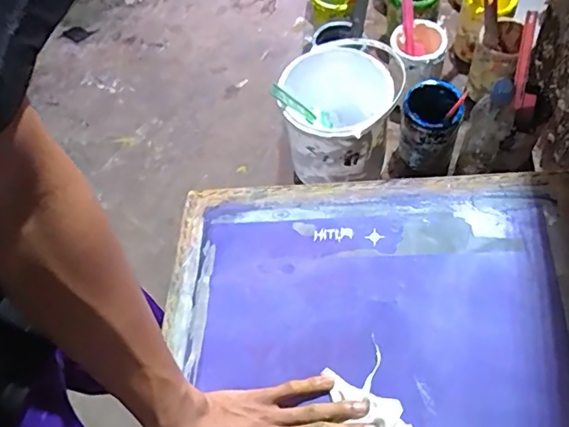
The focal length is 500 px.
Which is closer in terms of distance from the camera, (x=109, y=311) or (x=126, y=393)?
(x=109, y=311)

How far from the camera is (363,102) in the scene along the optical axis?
0.936m

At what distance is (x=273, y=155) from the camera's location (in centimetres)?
174.2

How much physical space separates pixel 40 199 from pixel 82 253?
43mm

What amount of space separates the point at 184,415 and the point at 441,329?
25.2cm

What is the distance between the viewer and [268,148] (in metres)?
1.754

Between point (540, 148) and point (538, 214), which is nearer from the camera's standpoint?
point (538, 214)

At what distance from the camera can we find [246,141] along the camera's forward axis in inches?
68.67

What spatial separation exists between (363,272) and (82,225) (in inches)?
11.45

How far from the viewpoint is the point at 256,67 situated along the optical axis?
195.3 centimetres

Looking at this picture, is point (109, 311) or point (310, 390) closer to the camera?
point (109, 311)

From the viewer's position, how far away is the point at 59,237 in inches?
12.86

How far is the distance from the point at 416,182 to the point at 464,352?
200 mm

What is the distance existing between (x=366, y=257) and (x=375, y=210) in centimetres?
5.9

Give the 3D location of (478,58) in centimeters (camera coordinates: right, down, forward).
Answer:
(37.5, -29.9, 93.4)

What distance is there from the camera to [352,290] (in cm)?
52.4

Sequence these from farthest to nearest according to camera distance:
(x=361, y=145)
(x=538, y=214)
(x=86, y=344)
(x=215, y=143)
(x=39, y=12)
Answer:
(x=215, y=143) → (x=361, y=145) → (x=538, y=214) → (x=86, y=344) → (x=39, y=12)

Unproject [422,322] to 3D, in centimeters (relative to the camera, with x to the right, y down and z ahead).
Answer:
(13.9, 11.0, 48.9)

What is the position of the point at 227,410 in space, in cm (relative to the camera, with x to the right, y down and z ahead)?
(-5.0, 18.1, 46.8)

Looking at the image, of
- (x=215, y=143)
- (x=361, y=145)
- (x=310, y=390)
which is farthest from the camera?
(x=215, y=143)

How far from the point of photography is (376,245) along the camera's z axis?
542mm

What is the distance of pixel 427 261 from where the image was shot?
518 millimetres

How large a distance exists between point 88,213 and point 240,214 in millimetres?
273
